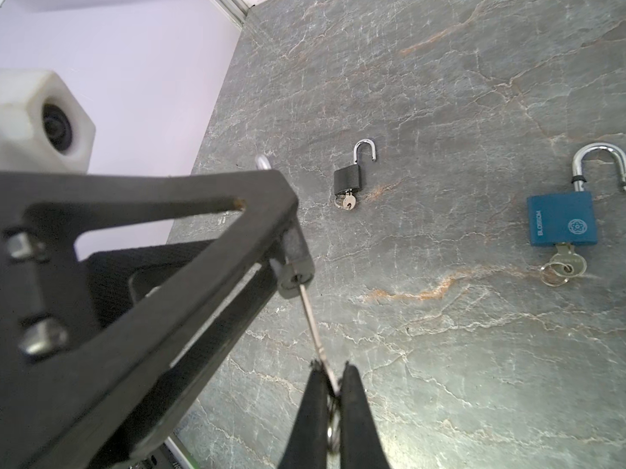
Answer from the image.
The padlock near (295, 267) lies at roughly 97 mm from the camera.
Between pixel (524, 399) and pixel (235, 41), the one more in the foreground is pixel (524, 399).
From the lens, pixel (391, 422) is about 247 mm away.
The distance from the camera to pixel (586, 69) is 213 mm.
